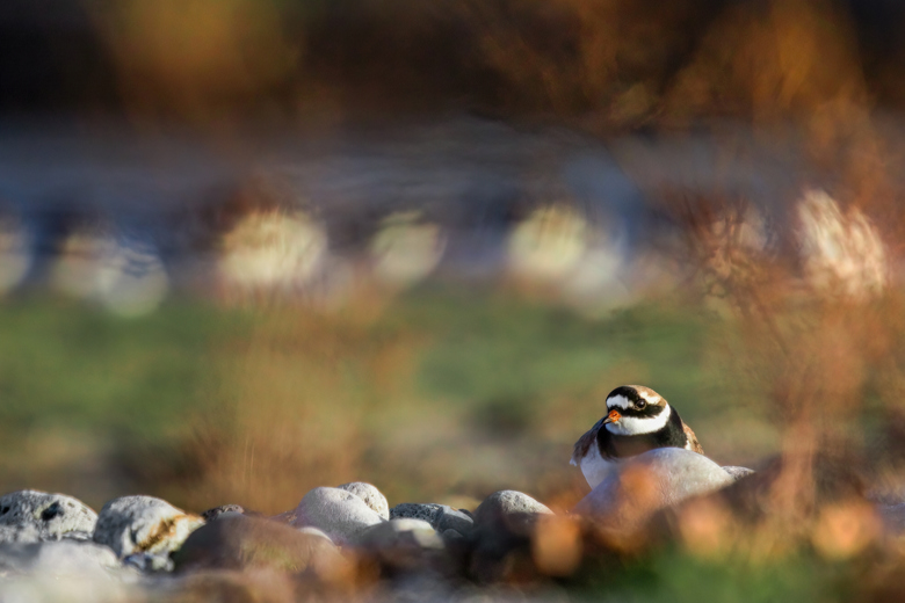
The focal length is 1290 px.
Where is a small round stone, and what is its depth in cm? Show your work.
Position in the image: (143, 525)
Endpoints: (95, 528), (203, 524)
Size in the image = √((203 − 95)² + (528 − 524)²) = 108 px
True size ≈ 5.5 cm
Depth = focal length × true size / size in the image = 1290 × 5.5 / 108 = 65.7 cm
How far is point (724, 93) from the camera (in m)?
0.871
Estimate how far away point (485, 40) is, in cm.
84.5
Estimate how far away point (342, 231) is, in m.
0.867
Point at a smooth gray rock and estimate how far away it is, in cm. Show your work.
Position in the image: (255, 547)
Endpoints: (182, 545), (339, 552)
Size in the image = √((339 − 182)² + (552 − 545)²) = 157 px
True size ≈ 7.3 cm
Depth = focal length × true size / size in the image = 1290 × 7.3 / 157 = 60.0 cm
